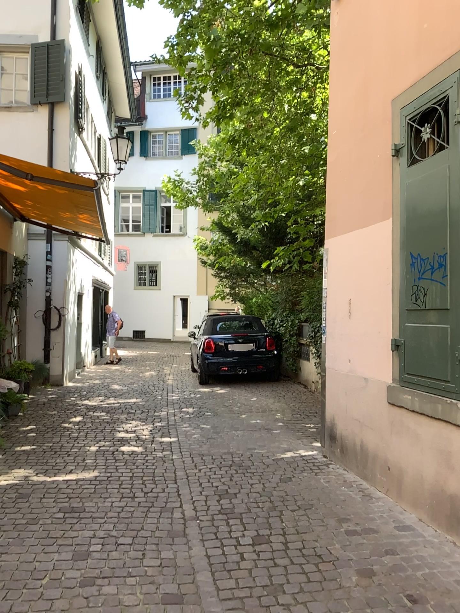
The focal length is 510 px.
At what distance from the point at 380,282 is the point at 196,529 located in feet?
7.62

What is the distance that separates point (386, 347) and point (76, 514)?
260 centimetres

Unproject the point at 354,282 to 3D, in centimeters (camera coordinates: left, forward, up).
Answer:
(-112, 462, 20)

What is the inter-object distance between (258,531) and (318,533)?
1.27ft

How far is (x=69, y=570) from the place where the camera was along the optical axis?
280 cm

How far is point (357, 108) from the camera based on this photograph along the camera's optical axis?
15.1ft

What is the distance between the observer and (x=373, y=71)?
4.32 metres

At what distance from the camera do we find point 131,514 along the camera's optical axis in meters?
3.58

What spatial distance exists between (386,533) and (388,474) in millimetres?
726

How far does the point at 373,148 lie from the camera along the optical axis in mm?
4289

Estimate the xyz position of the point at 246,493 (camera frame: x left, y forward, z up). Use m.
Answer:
(-0.12, 4.04, -1.49)

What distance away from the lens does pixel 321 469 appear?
182 inches

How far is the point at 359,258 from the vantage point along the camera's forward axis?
4.52 m

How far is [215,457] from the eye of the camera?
4.96 m

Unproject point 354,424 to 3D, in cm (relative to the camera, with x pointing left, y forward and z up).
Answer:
(-110, 455, -106)

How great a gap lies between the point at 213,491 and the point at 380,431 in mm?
1424

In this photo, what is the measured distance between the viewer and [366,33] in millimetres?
4516

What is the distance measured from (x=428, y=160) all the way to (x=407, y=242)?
0.57m
